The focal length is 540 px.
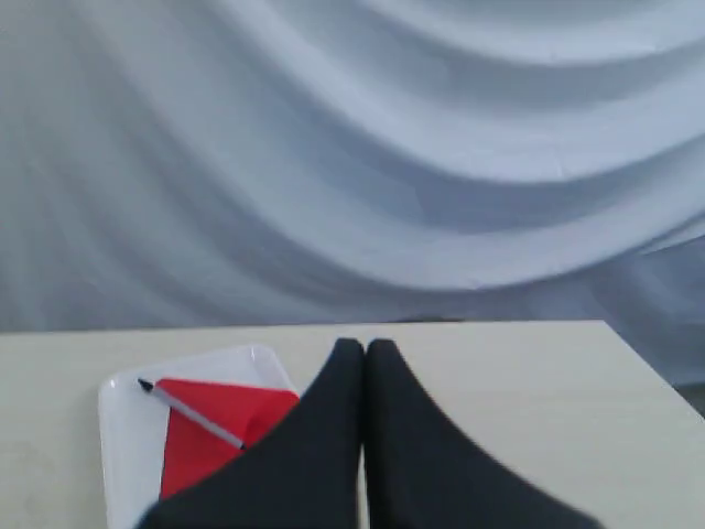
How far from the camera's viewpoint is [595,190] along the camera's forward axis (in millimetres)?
1245

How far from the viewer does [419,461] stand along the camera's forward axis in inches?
2.80

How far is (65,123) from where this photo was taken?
1114 millimetres

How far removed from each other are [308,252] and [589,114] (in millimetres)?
684

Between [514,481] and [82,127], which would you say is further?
[82,127]

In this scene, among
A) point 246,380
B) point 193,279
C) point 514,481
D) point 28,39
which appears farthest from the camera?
point 193,279

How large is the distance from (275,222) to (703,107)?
0.944 metres

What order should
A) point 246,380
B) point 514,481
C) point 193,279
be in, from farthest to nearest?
point 193,279 → point 246,380 → point 514,481

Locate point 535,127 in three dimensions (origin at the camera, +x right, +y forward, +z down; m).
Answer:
(0.396, 1.170, -0.246)

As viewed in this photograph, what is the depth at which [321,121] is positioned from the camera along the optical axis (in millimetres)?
1137

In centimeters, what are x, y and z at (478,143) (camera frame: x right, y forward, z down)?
(27.6, 117.9, -21.3)

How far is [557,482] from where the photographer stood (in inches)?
20.56

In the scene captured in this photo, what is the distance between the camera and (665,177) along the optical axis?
4.040 feet

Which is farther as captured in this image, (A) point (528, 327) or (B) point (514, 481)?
(A) point (528, 327)

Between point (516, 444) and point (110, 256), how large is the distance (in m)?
1.013

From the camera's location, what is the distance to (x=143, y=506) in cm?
47.9

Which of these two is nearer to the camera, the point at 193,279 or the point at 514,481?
the point at 514,481

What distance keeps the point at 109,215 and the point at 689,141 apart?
1278mm

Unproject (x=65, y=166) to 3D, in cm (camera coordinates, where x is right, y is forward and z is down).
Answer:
(-60.3, 115.7, -15.9)

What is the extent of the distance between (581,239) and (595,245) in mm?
39

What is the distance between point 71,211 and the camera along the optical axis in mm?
1200

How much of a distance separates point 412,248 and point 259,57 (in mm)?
548

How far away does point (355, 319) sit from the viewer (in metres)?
1.371
